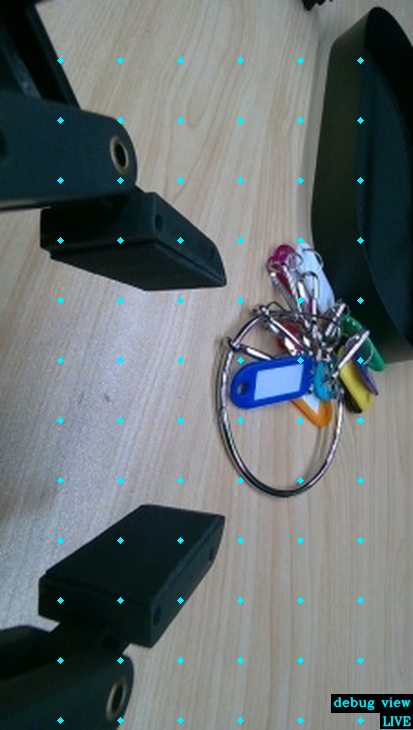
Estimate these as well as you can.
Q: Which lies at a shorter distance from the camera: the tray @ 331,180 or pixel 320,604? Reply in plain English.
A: Pixel 320,604 is the nearer one.
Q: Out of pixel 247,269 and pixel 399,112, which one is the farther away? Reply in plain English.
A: The more distant is pixel 399,112.
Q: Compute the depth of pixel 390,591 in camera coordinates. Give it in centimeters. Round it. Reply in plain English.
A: 24 centimetres, roughly.
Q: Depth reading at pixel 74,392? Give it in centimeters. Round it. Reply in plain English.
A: It's roughly 13 centimetres from the lens.
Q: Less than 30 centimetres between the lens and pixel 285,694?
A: yep
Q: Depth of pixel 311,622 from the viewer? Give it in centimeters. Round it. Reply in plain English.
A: About 19 centimetres from the camera.
